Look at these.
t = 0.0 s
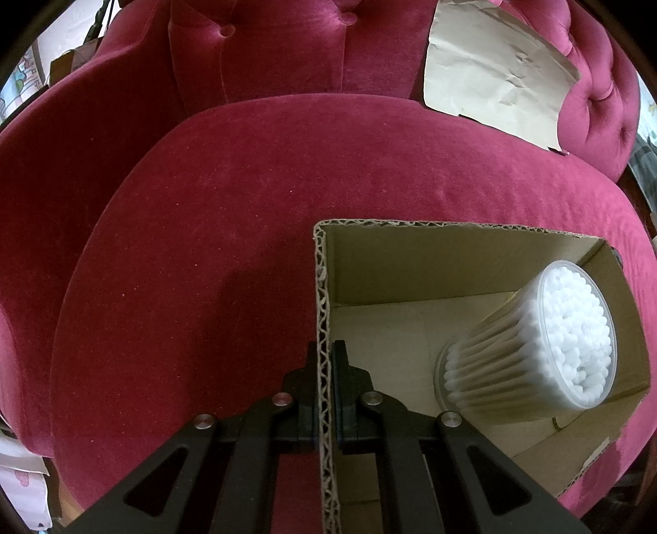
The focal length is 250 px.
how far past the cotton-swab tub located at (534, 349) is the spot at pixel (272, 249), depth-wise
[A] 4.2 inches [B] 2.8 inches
[A] 4.2 inches
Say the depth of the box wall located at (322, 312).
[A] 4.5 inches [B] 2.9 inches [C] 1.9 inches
[B] 2.9 inches
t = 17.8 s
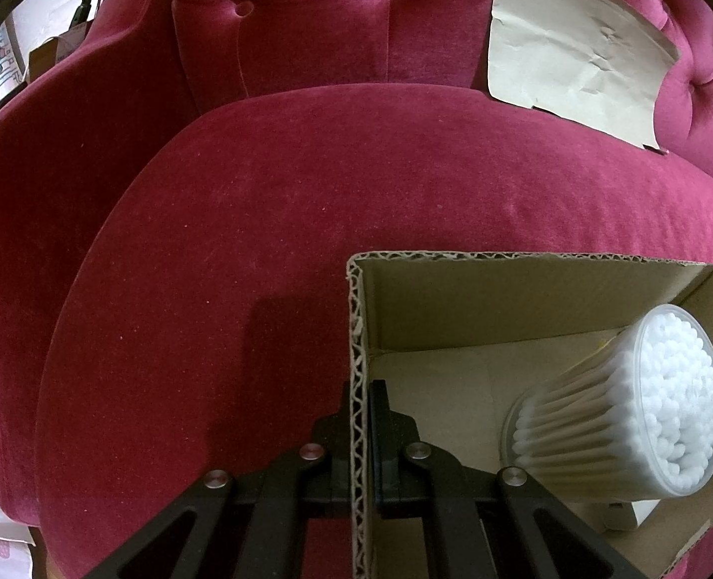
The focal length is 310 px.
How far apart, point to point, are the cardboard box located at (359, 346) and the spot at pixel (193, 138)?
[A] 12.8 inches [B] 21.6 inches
[A] 12.8 inches
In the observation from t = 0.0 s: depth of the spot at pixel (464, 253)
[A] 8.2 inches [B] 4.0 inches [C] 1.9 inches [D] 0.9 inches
[B] 4.0 inches
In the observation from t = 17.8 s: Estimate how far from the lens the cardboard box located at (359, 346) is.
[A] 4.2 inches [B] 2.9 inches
[B] 2.9 inches
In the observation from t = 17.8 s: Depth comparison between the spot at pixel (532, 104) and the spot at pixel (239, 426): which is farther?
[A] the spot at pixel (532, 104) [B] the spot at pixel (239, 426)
[A] the spot at pixel (532, 104)
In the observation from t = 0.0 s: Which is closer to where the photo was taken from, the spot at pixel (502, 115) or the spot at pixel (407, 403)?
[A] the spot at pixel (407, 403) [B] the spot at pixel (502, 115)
[A] the spot at pixel (407, 403)
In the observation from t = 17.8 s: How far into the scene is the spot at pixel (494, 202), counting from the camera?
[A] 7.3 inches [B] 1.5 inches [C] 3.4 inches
[A] 7.3 inches
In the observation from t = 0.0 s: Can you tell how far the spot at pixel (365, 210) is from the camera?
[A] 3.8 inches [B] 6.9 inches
[B] 6.9 inches
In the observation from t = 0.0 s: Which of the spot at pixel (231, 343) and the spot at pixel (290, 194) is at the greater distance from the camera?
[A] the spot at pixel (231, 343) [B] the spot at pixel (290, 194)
[B] the spot at pixel (290, 194)
